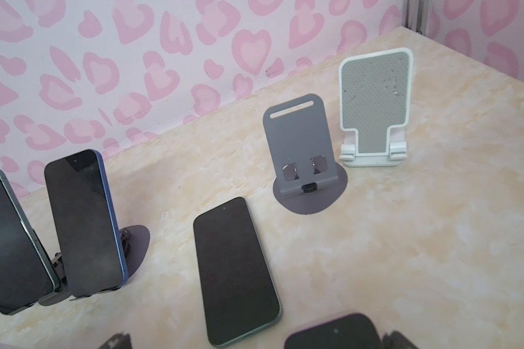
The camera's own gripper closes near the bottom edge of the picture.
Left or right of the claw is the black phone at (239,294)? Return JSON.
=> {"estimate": "left"}
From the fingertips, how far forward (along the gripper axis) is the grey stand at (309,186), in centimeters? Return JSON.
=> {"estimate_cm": 18.5}
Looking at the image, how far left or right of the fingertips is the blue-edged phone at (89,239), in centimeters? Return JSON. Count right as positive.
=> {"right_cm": -17.8}
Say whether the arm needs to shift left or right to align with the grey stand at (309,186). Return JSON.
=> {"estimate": "right"}
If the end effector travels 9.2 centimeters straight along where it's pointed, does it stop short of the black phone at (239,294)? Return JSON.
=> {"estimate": true}
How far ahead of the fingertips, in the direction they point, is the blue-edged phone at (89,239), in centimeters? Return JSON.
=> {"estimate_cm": 17.8}
